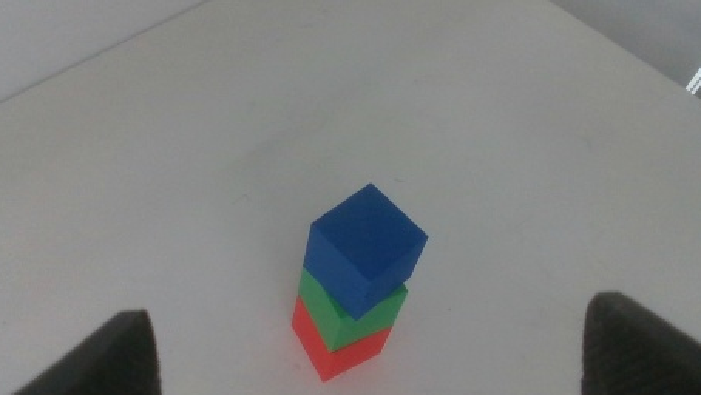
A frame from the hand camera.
**Question:** Pick the farther one: point (x=209, y=121) or point (x=686, y=341).
**Answer:** point (x=209, y=121)

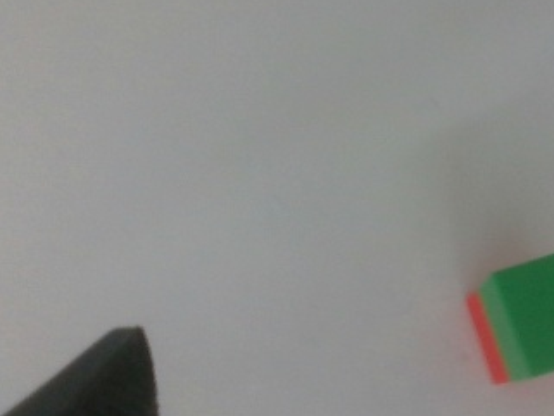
**Question:** Pick the farther one: point (x=401, y=285) or point (x=104, y=56).
**Answer:** point (x=104, y=56)

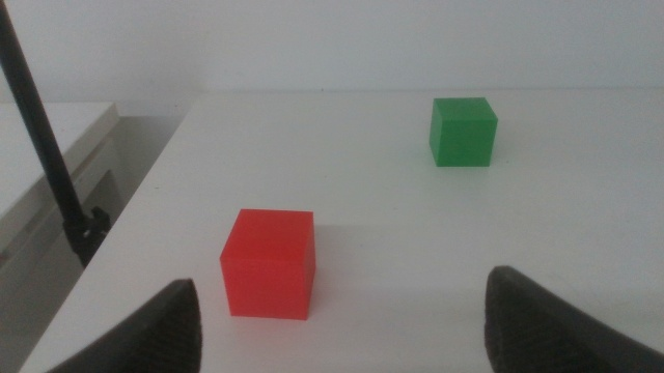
**Question:** Pick the farther one: point (x=588, y=175) or point (x=329, y=274).
**Answer:** point (x=588, y=175)

